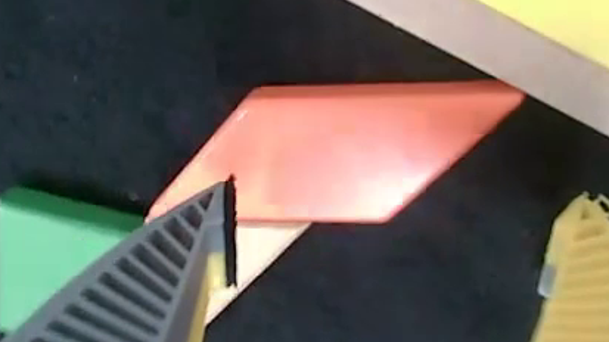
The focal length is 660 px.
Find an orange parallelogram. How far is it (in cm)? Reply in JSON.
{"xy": [351, 146], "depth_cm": 12.4}
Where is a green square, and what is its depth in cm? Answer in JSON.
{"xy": [50, 245], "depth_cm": 14.3}
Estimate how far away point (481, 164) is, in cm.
12.1
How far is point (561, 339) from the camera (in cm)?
8.9
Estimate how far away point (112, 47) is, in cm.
13.2
